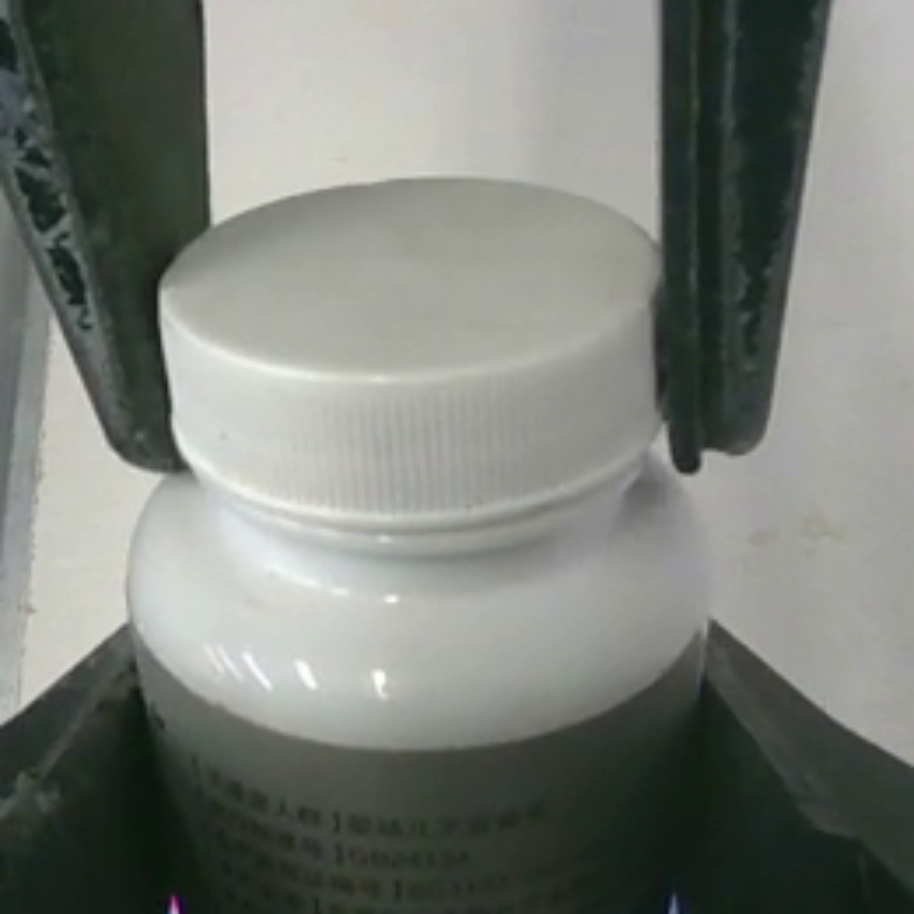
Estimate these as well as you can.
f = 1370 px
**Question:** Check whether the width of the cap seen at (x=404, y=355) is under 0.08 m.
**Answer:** Yes.

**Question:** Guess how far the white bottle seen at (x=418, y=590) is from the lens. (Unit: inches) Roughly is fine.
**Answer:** Somewhere near 4 in.

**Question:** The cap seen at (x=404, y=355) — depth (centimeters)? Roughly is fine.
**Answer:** Its depth is about 9 cm.

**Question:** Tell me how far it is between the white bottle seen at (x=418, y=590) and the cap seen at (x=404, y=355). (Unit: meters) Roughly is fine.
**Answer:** Close to 0.02 m.

